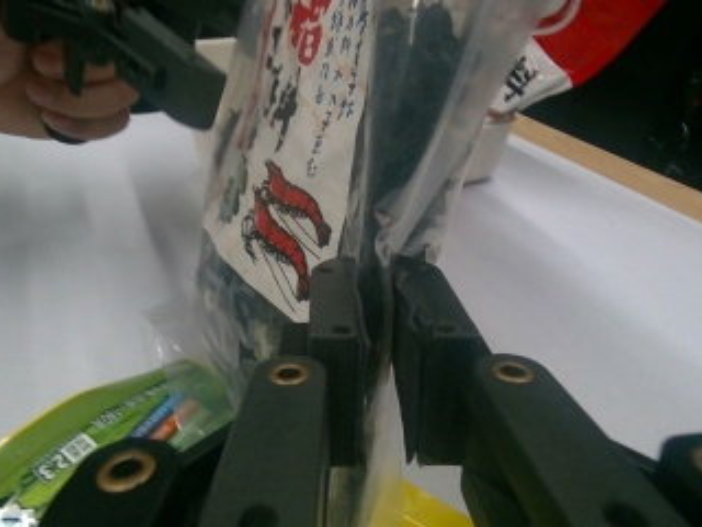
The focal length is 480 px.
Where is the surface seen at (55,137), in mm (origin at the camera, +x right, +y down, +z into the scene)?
(-156, -67, 244)

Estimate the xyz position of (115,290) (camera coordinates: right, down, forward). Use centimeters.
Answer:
(-13.1, 1.5, 25.9)

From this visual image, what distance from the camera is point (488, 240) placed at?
31.6 cm

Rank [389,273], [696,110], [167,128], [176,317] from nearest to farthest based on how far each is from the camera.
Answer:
[389,273] → [176,317] → [167,128] → [696,110]

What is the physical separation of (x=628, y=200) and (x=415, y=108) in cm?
34.5

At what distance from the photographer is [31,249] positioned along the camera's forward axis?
0.285 metres

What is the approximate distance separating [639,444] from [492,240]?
0.493ft

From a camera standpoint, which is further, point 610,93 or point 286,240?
point 610,93

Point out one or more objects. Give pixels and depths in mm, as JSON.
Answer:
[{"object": "bag", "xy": [308, 165], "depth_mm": 127}]

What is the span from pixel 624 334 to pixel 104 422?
245 millimetres

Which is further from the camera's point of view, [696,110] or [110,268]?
[696,110]

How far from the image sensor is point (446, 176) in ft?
0.329

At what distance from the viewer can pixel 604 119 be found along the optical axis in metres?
1.447

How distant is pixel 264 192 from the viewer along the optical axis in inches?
5.63

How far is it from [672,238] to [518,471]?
0.344m

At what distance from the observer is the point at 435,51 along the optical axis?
0.086 m

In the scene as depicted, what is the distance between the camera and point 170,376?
0.197m

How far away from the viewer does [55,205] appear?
0.326 m
